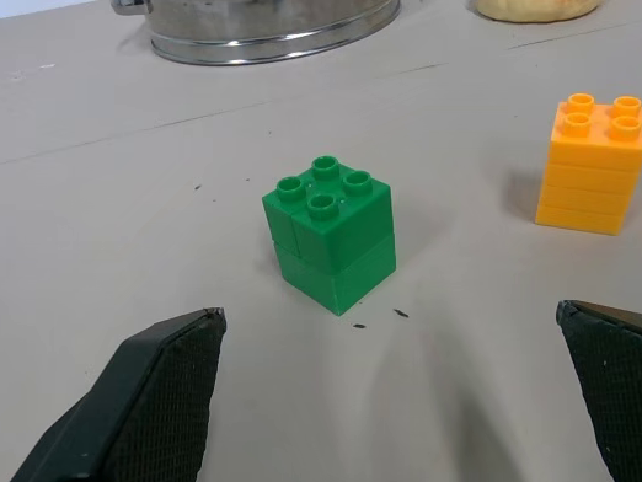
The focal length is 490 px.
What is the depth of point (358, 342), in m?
0.154
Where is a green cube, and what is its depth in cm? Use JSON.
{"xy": [326, 233], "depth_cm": 13.8}
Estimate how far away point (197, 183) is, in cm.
22.6
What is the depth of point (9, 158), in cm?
26.6
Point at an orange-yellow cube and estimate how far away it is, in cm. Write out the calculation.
Location: (593, 162)
Edges: (582, 230), (606, 103)
Size in pixels = sqrt((606 - 582)^2 + (230 - 103)^2) = 129 px
True size: about 4.5 cm
Distance from the camera = focal length * true size / size in pixels = 490 * 4.5 / 129 = 17.1 cm
